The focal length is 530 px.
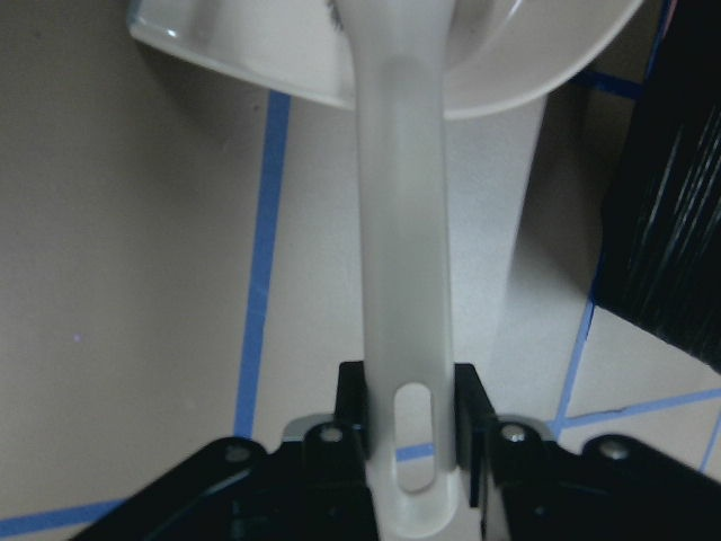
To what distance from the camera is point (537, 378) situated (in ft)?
1.18

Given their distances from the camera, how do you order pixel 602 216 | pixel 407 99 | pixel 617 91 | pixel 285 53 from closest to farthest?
pixel 407 99 < pixel 285 53 < pixel 617 91 < pixel 602 216

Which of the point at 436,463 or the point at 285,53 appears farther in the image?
the point at 285,53

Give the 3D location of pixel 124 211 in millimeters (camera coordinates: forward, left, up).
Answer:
(213, 99, 23)

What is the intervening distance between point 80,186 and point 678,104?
12.37 inches

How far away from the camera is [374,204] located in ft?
0.45

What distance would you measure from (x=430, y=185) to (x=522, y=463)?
0.07m

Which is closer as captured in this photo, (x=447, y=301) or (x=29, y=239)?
(x=447, y=301)

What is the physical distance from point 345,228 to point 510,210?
10.5cm

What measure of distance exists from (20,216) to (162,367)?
0.09 m

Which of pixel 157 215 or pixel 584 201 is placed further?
pixel 584 201

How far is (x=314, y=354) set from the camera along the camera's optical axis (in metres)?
0.27

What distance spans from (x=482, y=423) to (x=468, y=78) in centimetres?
16.5

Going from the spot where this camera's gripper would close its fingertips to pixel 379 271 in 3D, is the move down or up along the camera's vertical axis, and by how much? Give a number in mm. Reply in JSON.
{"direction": "up", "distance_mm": 38}

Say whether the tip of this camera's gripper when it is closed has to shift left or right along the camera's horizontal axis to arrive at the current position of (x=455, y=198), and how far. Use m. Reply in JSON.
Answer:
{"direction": "right", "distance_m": 0.035}

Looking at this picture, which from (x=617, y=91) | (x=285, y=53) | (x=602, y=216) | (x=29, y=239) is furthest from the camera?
(x=602, y=216)

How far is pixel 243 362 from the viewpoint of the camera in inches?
10.08

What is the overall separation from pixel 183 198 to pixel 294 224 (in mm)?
51

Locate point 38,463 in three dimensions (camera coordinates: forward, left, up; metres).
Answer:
(0.226, 0.142, -0.084)

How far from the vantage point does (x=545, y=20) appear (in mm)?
229

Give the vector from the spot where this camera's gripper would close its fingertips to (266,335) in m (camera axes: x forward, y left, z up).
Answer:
(0.098, 0.062, 0.006)

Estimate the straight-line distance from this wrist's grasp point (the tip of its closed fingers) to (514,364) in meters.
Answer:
0.20

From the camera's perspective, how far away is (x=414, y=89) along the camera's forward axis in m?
0.13

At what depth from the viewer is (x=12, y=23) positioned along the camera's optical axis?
0.18m

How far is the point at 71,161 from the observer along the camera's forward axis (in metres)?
0.20

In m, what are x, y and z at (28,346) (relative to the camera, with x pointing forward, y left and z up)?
(0.211, 0.137, -0.031)

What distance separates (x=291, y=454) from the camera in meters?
0.11
